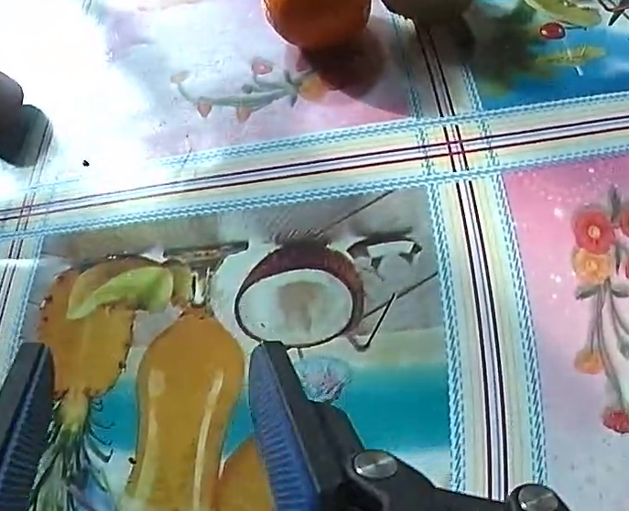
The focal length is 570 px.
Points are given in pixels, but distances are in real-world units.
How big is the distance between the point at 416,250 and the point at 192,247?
0.210 feet

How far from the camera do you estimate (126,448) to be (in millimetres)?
134

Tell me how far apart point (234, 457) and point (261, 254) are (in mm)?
56

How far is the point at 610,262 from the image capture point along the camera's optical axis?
0.14m

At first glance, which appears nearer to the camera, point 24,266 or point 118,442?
point 118,442

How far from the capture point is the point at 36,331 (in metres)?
0.16

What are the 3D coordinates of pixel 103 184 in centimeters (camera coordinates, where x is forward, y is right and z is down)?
(17.9, -7.1, -2.4)

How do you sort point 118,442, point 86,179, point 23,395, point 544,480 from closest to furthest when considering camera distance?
1. point 23,395
2. point 544,480
3. point 118,442
4. point 86,179

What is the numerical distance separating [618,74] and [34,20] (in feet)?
0.87

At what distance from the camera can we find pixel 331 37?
6.92 inches

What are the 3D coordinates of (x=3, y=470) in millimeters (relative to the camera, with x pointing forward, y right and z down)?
(71, -44, 34)

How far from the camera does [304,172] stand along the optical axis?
167 mm

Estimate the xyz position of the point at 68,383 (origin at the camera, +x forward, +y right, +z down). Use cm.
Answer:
(14.6, -6.8, 3.7)

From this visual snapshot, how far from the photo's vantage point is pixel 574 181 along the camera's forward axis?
0.485ft

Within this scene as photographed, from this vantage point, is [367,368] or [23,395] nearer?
[23,395]

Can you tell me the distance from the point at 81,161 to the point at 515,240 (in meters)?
0.15

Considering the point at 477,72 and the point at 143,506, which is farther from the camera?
the point at 477,72

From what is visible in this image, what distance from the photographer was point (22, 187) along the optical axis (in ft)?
0.61

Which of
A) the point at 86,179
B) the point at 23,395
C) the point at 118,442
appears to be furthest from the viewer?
the point at 86,179

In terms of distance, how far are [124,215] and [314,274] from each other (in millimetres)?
66

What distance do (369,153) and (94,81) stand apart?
0.12 metres

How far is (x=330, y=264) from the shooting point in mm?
151

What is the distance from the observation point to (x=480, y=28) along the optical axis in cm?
18.1
